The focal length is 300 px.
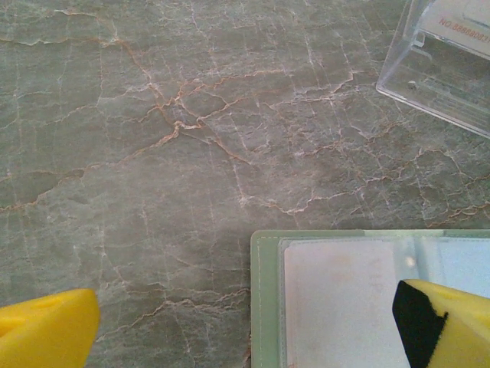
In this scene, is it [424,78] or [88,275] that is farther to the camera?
[424,78]

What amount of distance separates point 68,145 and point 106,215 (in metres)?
0.043

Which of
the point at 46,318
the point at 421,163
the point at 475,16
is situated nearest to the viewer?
the point at 46,318

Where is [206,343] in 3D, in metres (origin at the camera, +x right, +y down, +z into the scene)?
(-0.016, 0.074, 0.140)

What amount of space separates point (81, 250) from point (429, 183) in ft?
0.608

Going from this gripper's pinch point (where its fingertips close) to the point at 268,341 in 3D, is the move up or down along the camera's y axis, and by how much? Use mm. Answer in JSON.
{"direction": "down", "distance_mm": 37}

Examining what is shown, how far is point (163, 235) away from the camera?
150 mm

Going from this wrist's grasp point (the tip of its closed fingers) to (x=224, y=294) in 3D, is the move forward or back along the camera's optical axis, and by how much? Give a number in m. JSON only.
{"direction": "forward", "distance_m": 0.052}

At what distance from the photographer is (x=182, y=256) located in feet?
0.488

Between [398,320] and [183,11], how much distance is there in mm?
190

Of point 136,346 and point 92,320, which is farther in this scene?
point 136,346

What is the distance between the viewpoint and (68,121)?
161 millimetres

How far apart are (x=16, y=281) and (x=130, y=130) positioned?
0.092 m

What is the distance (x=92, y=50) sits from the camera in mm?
172

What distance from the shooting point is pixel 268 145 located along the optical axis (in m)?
0.164

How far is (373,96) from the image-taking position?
0.573 ft

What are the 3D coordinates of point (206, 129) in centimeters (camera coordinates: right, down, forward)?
(-1.9, -3.0, 16.4)

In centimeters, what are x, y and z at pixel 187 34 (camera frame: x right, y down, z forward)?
(-3.2, -8.9, 17.7)

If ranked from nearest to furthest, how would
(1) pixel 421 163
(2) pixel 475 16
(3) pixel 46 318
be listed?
(3) pixel 46 318
(2) pixel 475 16
(1) pixel 421 163

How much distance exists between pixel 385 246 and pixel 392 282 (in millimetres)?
17

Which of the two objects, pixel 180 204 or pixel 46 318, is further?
pixel 180 204

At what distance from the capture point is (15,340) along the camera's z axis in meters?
0.063

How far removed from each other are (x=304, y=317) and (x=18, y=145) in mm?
169

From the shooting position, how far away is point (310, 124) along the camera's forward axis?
168 mm

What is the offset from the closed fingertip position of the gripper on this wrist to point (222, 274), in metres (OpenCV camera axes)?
(-0.010, 0.009, 0.054)

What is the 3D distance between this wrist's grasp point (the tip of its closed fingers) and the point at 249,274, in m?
0.056

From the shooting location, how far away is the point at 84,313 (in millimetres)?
88
